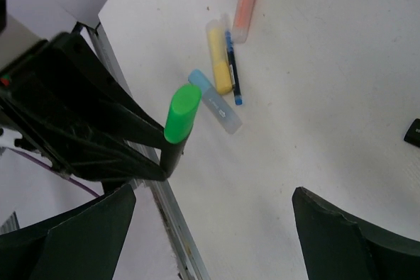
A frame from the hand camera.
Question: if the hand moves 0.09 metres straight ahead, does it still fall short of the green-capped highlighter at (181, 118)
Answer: No

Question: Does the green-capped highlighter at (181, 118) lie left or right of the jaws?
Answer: Left

